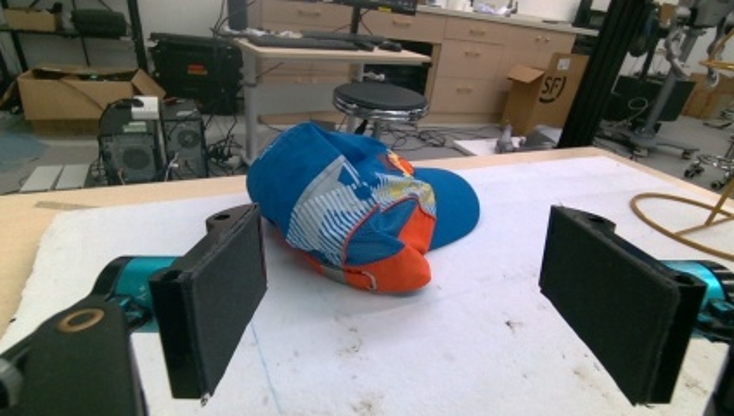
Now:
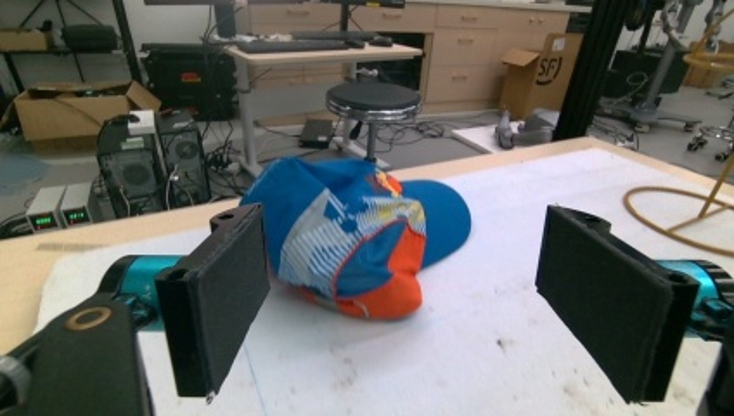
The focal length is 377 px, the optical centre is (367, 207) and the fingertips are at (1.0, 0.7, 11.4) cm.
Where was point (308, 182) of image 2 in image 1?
[324, 147]
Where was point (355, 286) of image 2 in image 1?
[366, 253]
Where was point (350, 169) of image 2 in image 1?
[363, 145]
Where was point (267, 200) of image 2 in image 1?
[280, 162]
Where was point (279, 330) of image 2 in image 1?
[283, 296]
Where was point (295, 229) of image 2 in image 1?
[308, 191]
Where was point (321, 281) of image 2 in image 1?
[331, 245]
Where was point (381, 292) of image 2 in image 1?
[391, 262]
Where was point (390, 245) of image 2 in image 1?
[401, 219]
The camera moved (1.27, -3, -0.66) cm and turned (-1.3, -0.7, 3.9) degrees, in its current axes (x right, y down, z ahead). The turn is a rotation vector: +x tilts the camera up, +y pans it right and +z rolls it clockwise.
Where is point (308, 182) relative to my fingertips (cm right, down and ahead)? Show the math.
Same point in image 1: (324, 147)
Lens distortion: small
Without the rotation = (324, 147) rotated by (1.3, 0.7, -3.9) degrees = (324, 141)
Shift in y = 141 - 182 = -41 px
Pixels from centre = 141 - 207 = -66 px
Depth = (focal length * move down - pixels from centre * move ahead) / shift = (377 * (-3) - (-66) * (-0.66)) / (-41) = (-1131 - 43.56) / (-41) = -1174.56 / (-41) = 28.6 cm
Right of the camera = (x - centre x) * depth / focal length = (308 - 367) * 28.6 / 377 = -4.5 cm
Down from the camera = (y - centre y) * depth / focal length = (182 - 207) * 28.6 / 377 = -1.9 cm
From the fingertips = (right, down, depth) - fingertips = (-4.5, -1.9, 28.6) - (1.0, 0.7, 11.4) = (-5.5, -2.6, 17.2) cm
If I closed now, would that point be between the fingertips? no
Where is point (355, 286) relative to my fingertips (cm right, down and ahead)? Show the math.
Same point in image 1: (366, 253)
Lens distortion: small
Without the rotation = (366, 253) rotated by (1.3, 0.7, -3.9) degrees = (373, 244)
Shift in y = 244 - 286 = -42 px
Pixels from centre = 244 - 207 = 37 px
Depth = (focal length * move down - pixels from centre * move ahead) / shift = (377 * (-3) - 37 * (-0.66)) / (-42) = (-1131 - (-24.42)) / (-42) = -1106.58 / (-42) = 26.3 cm
Right of the camera = (x - centre x) * depth / focal length = (355 - 367) * 26.3 / 377 = -0.8 cm
Down from the camera = (y - centre y) * depth / focal length = (286 - 207) * 26.3 / 377 = 5.5 cm
From the fingertips = (right, down, depth) - fingertips = (-0.8, 5.5, 26.3) - (1.0, 0.7, 11.4) = (-1.8, 4.8, 14.9) cm
If I closed now, would that point be between the fingertips? no
